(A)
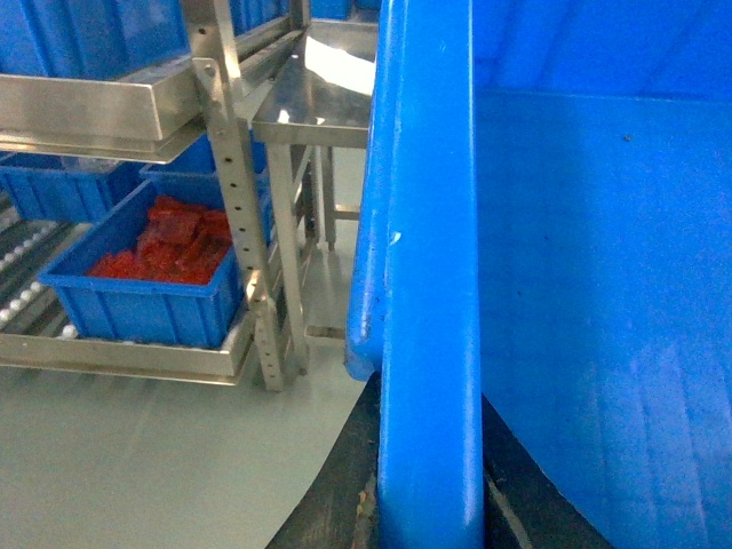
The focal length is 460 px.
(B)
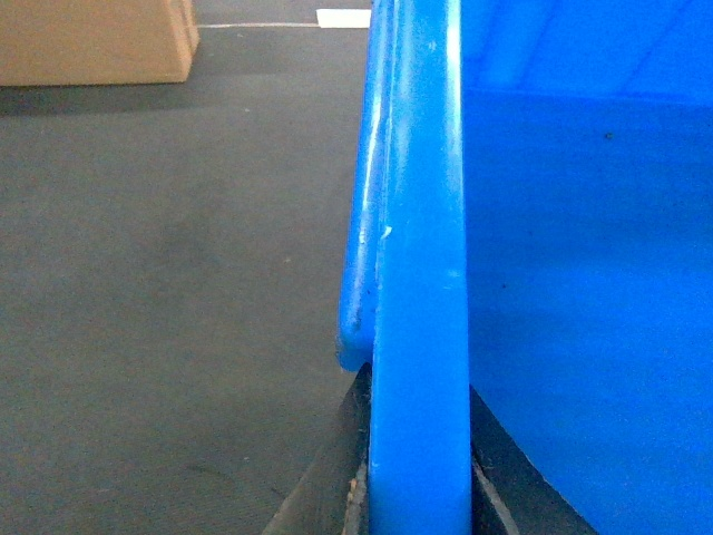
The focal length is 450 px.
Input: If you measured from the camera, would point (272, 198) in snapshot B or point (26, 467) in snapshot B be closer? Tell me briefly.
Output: Going with point (26, 467) in snapshot B.
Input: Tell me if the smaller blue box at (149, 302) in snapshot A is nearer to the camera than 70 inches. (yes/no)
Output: Yes
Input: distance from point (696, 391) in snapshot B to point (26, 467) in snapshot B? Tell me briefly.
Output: Around 18.2 inches, point to point.
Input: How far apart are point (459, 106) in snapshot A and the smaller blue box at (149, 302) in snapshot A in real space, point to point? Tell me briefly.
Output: Roughly 36.8 inches in a straight line.
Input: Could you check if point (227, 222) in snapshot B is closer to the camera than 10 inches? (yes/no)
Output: No
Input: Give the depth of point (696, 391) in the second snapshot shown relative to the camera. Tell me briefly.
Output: Depth: 9.1 inches.
